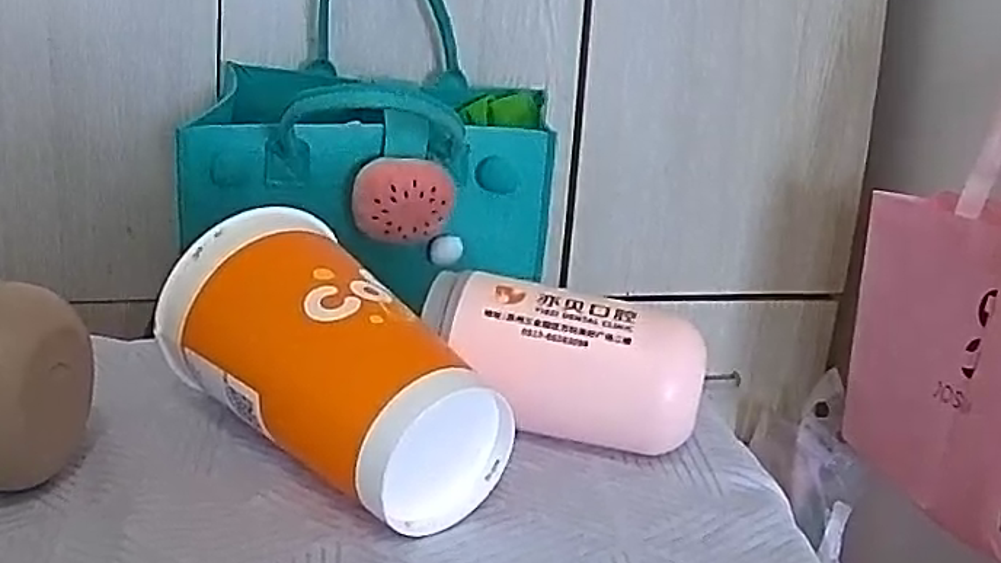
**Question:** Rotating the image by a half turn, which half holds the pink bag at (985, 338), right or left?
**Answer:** left

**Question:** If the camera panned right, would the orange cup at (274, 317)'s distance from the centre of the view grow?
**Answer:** yes

